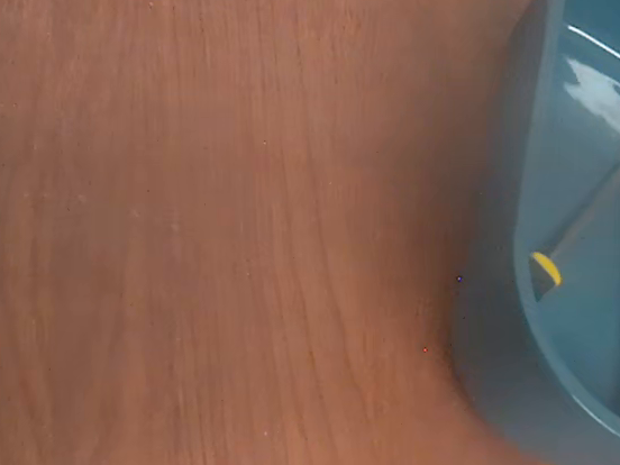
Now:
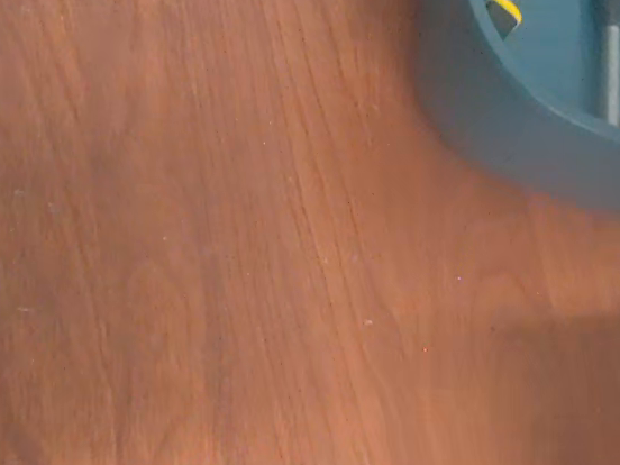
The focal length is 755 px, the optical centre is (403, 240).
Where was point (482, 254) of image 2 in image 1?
out of view
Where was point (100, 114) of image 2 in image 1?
[68, 442]
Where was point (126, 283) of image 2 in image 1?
out of view
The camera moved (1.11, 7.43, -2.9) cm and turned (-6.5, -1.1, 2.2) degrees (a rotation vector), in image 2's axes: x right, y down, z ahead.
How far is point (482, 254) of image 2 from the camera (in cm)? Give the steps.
In image 1: out of view, so can't triangulate
Depth by eye ≈ 30.2 cm
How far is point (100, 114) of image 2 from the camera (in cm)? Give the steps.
In image 1: (68, 442)
Lens distortion: small, but non-square pixels can throw off triangulation
Depth by eye ≈ 25.9 cm
